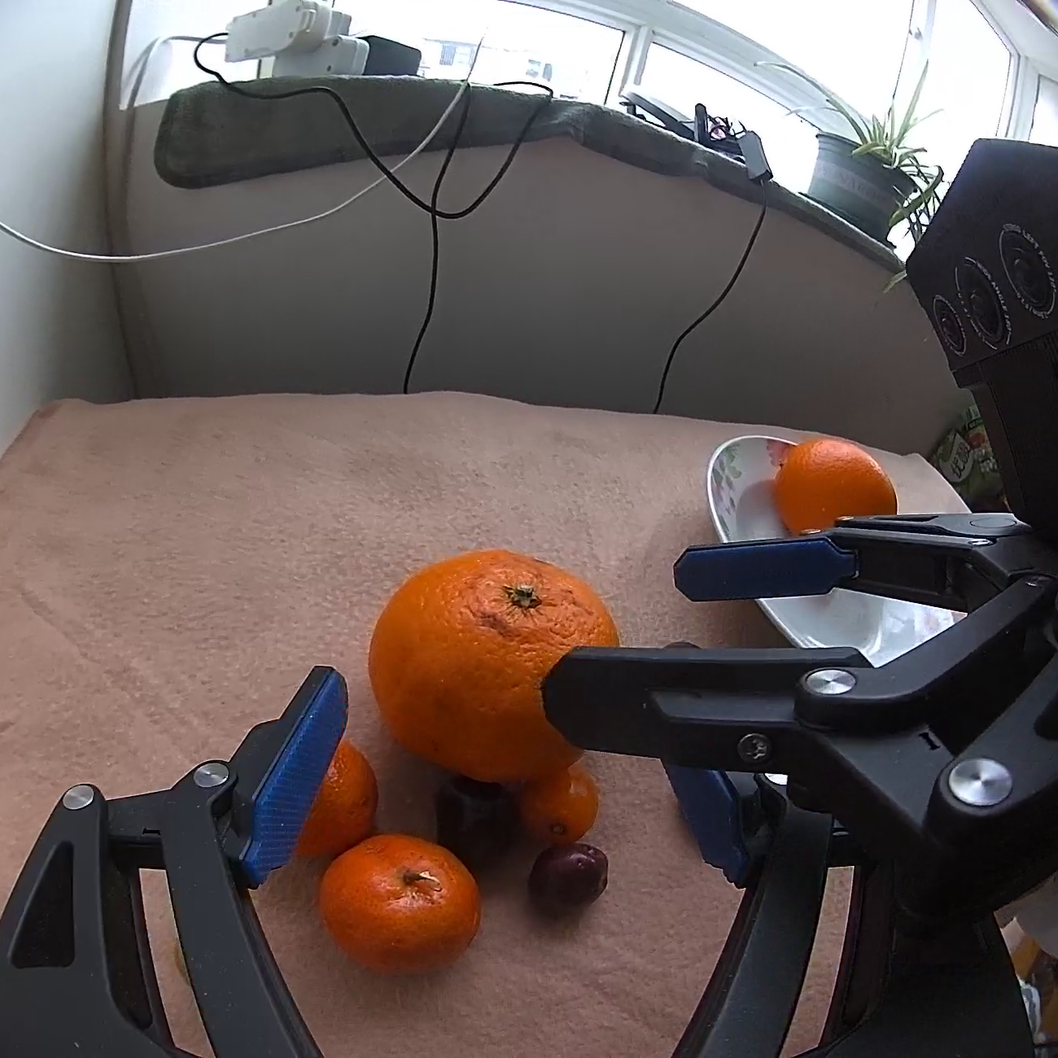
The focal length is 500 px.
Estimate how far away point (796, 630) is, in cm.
20.5
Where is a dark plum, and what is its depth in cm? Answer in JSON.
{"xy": [567, 880], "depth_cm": 11.3}
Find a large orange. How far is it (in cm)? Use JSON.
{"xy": [467, 640], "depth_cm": 12.0}
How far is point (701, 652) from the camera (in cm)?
7.2
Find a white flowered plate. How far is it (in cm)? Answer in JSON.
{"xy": [879, 626], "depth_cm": 21.7}
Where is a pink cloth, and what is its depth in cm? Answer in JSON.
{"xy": [150, 567], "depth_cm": 17.0}
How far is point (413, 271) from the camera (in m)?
0.342
